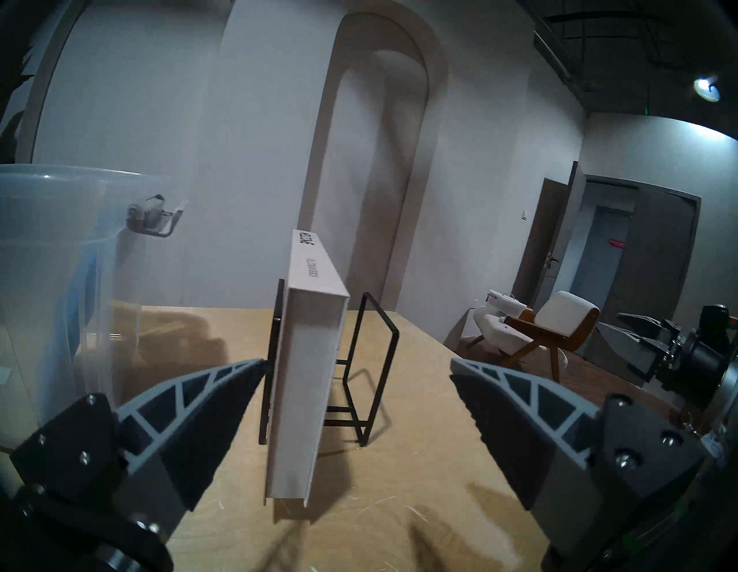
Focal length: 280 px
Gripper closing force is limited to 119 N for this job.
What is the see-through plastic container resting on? The wooden table
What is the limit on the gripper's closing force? 119 N
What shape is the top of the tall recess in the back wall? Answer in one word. Arched
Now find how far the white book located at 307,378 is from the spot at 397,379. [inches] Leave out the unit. 12.5
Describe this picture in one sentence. A gripper's two jaws are open on either side of a white book standing in a black wire rack on a wooden table, with a clear plastic bin to the left and a chair and doorway in the background.
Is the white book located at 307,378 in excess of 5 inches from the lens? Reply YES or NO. YES
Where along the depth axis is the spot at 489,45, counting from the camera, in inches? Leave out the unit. 64.9
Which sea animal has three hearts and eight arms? The octopus
